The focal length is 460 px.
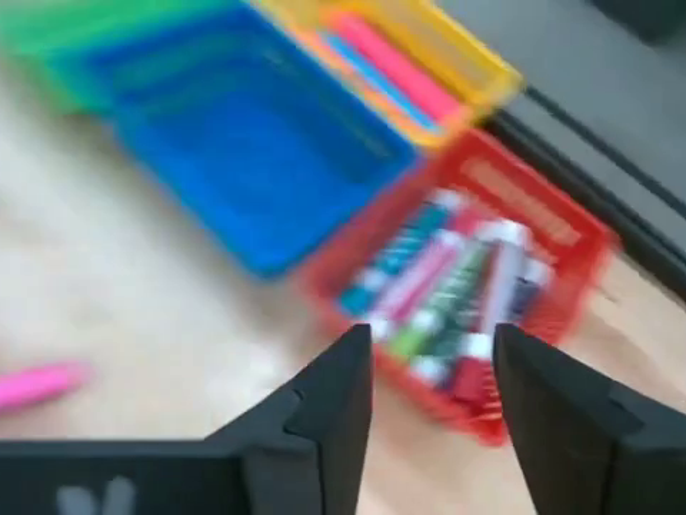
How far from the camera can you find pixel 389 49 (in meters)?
0.348

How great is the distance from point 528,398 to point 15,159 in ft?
0.981

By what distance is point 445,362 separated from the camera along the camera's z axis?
0.787ft

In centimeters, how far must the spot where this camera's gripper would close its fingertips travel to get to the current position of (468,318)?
15.3

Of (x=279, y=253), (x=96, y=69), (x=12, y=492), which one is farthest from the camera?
(x=96, y=69)

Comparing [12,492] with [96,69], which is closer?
[12,492]

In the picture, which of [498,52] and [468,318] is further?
[498,52]

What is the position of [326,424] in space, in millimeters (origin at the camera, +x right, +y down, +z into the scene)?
(-2, 22, 63)

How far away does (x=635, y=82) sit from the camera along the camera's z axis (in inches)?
76.95

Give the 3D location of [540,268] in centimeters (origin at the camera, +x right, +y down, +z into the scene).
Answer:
(12.5, 0.7, 28.2)

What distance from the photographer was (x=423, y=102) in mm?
329

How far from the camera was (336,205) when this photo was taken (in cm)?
29.5

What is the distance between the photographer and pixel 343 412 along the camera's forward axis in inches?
2.81

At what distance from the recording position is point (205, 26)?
278 mm

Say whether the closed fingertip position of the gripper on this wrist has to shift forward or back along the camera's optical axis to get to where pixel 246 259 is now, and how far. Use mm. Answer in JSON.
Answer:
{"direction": "forward", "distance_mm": 134}

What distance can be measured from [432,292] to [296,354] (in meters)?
0.082

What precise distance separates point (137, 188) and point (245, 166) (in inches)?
2.44

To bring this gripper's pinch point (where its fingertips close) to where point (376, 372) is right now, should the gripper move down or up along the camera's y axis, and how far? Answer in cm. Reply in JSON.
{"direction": "down", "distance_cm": 4.4}

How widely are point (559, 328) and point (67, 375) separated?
230 millimetres

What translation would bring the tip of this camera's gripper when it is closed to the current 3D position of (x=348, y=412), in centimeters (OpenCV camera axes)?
(-2.1, 0.6, -3.4)

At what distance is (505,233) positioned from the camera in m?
0.270

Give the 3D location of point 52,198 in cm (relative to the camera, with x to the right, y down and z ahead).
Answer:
(-15.7, -3.2, 26.7)

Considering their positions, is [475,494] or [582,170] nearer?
[475,494]

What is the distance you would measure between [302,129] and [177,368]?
0.167 metres

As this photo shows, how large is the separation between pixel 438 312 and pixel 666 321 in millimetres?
183

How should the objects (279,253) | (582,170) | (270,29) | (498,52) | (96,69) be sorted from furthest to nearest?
(498,52) → (582,170) → (270,29) → (96,69) → (279,253)

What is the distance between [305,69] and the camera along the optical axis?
283 millimetres
